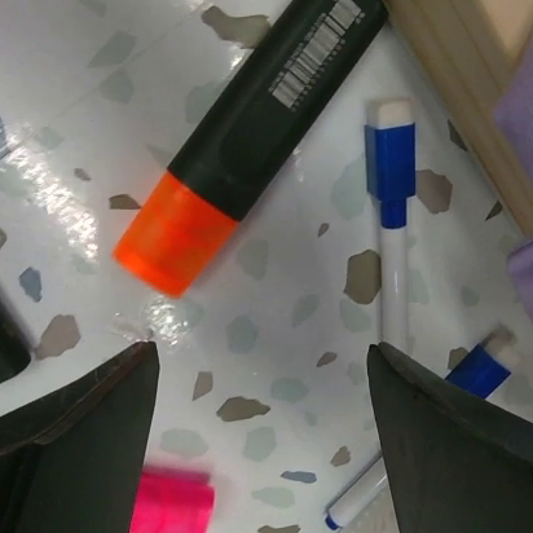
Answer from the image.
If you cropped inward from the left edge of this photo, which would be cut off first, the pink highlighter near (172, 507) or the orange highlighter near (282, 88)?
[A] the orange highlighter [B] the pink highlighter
[B]
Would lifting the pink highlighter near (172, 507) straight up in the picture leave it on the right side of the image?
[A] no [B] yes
[A]
